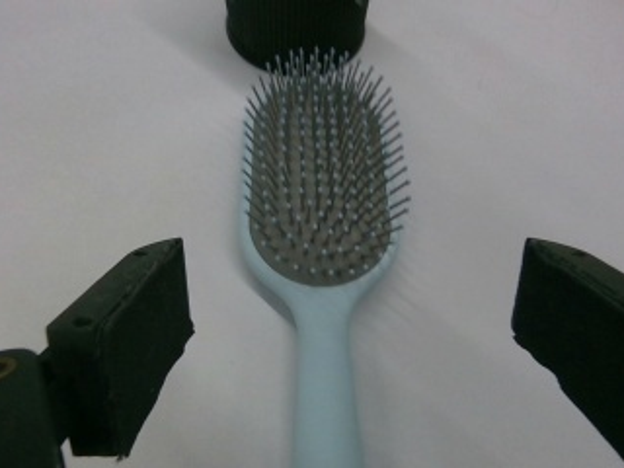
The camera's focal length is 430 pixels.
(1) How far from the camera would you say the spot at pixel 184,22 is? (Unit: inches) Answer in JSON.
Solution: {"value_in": 9.9}
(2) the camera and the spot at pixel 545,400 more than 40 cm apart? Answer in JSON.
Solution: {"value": false}
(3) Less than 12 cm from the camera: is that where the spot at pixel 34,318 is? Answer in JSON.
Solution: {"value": false}
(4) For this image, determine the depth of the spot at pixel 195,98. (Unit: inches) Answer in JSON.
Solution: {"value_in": 9.0}
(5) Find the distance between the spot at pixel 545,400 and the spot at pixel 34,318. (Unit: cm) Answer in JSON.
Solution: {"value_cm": 21.8}
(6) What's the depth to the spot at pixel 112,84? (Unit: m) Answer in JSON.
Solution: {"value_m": 0.229}
